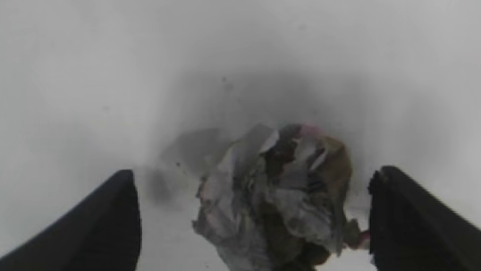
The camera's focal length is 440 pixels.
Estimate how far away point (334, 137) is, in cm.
13.1
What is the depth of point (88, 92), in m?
0.120
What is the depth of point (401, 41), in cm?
12.5
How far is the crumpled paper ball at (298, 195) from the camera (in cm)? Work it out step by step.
Actual span ≈ 4.3 cm
Endpoints: (228, 268), (346, 147)
Apparent span = √((346 − 228)² + (268 − 147)²) = 169 px
Depth = focal length × actual span / apparent span = 440 × 4.3 / 169 = 11.2 cm
